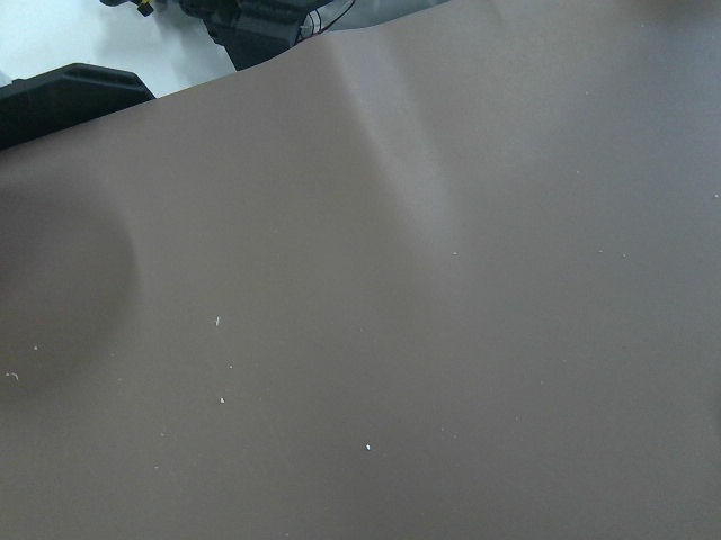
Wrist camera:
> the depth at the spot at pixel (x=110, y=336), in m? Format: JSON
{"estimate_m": 0.410}
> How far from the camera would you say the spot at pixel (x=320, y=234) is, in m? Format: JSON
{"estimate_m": 0.416}
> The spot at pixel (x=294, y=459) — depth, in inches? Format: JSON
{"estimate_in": 15.0}
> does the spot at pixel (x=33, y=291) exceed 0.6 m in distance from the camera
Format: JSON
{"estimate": false}
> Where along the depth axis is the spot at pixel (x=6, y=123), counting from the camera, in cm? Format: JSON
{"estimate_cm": 42.4}
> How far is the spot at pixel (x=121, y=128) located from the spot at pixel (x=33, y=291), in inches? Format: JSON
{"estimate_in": 6.0}
